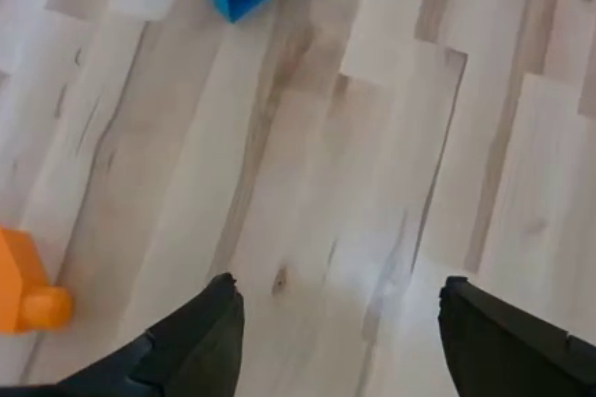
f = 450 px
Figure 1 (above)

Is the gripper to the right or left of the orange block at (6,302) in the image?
right
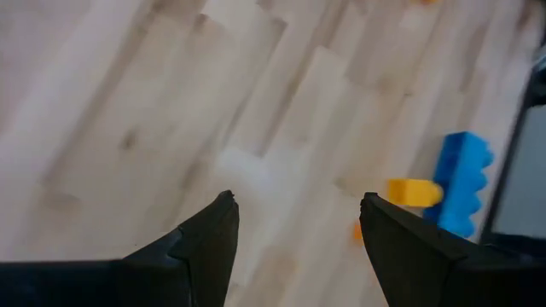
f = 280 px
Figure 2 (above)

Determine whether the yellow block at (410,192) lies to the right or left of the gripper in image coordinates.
right
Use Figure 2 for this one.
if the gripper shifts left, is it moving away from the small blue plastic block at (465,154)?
yes
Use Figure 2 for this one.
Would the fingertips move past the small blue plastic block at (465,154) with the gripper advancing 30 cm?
yes
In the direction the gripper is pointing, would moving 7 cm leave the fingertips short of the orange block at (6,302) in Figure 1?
yes
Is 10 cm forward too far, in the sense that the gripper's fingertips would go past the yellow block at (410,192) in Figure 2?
no
